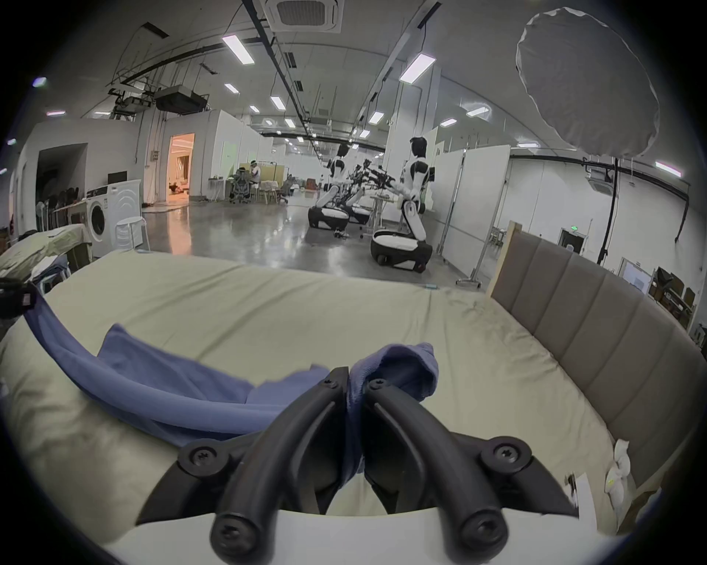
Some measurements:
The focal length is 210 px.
Query: What's the depth of the spot at pixel (327, 266) in this frame in m? Digits only.
Result: 2.27
Query: Say which is nearer to the lens: the spot at pixel (294, 156) or the spot at pixel (231, 340).
Result: spot at pixel (231, 340)
Query: In this picture, how far from the camera is the spot at pixel (436, 276) in m? Digits only.
Result: 2.45
Query: what's the real distance the spot at pixel (238, 265) to the spot at pixel (334, 351)
Measure in m. Digits only.
Result: 0.54
Query: How far back from the lens is the spot at pixel (334, 351) in m? Digits only.
Result: 0.43
Query: Pick the nearer of the spot at pixel (238, 265) and the spot at pixel (308, 102).
Result: spot at pixel (238, 265)
Query: Length of the straight line joining the spot at pixel (308, 102) and the spot at pixel (436, 276) in m? Digits only.
Result: 8.24
Query: how far away is the spot at pixel (327, 266) from the spot at pixel (294, 156)
Measure in m. Digits only.
Result: 6.48
